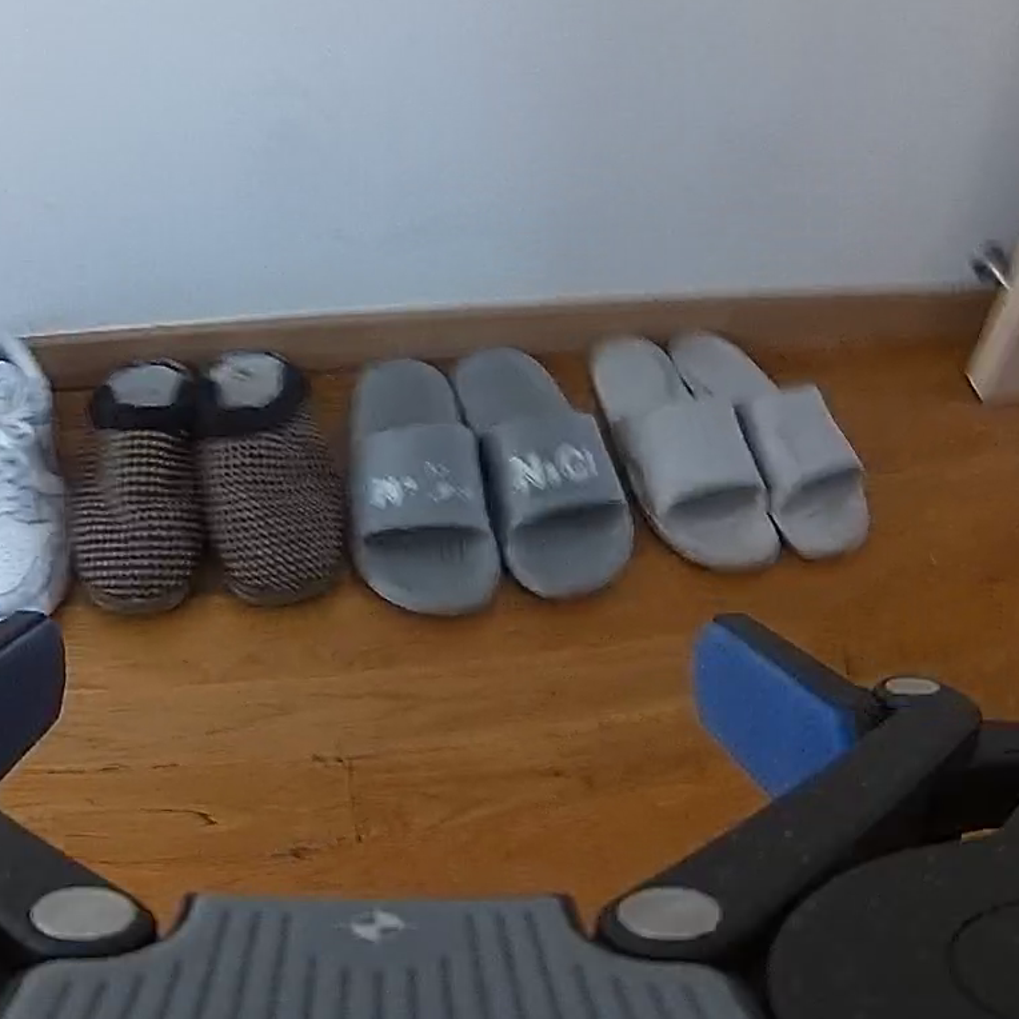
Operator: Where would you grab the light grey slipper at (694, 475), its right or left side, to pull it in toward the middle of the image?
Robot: left
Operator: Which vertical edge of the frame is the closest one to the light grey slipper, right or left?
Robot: right
